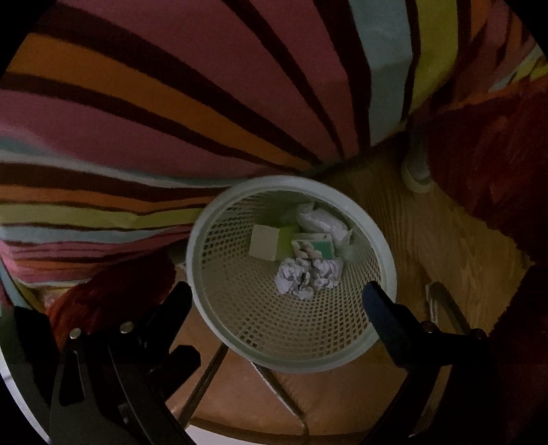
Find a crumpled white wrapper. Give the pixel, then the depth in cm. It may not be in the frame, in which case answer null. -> x=324, y=221, 34 centimetres
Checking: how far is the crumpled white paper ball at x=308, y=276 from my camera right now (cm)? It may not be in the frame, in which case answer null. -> Estimated at 38 centimetres.
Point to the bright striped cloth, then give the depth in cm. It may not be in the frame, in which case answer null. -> x=171, y=103, 7 centimetres
